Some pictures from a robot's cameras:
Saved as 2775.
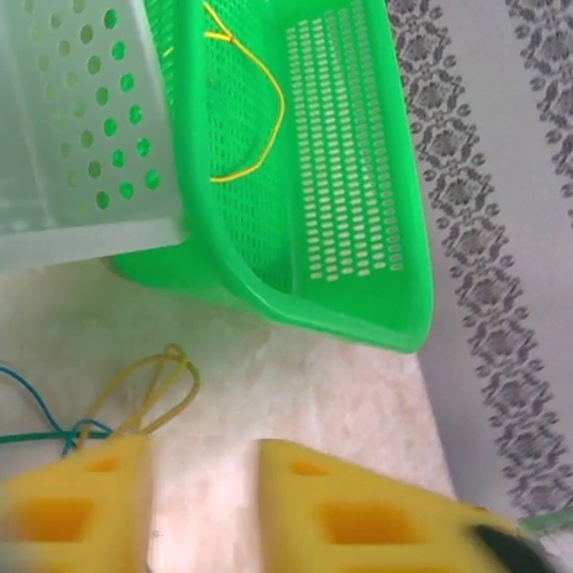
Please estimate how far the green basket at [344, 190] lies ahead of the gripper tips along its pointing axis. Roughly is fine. around 36 centimeters
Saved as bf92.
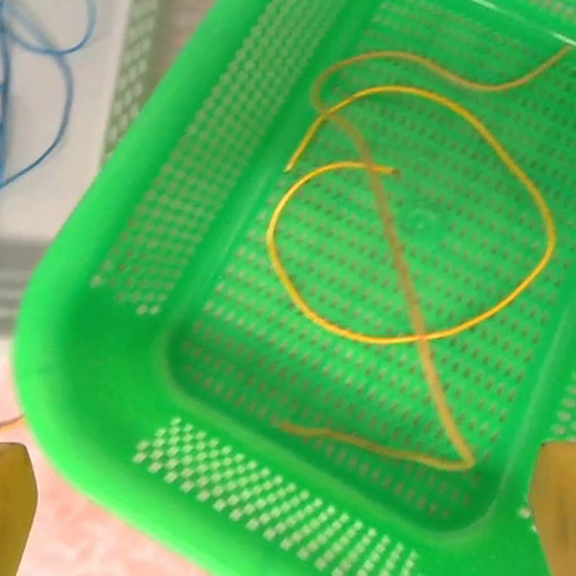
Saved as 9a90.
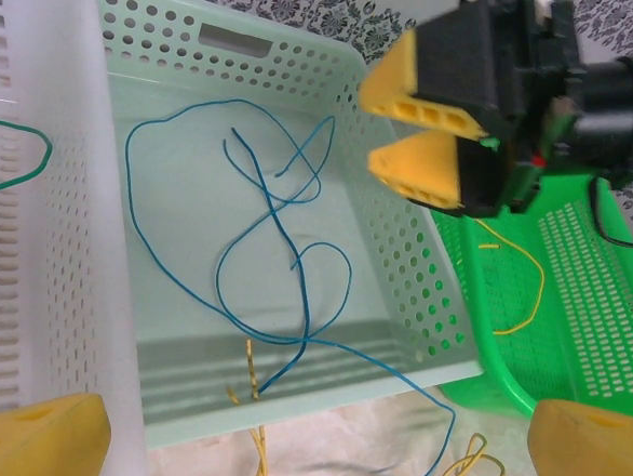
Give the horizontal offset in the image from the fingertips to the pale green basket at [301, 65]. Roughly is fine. left 2 centimeters
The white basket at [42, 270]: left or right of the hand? left
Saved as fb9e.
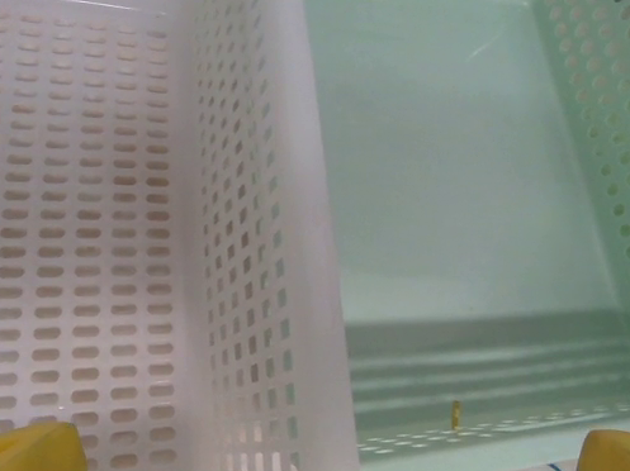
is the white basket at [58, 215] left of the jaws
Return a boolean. true
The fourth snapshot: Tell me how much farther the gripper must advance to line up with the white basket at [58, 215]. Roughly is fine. around 15 centimeters
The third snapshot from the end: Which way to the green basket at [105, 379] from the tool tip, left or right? left
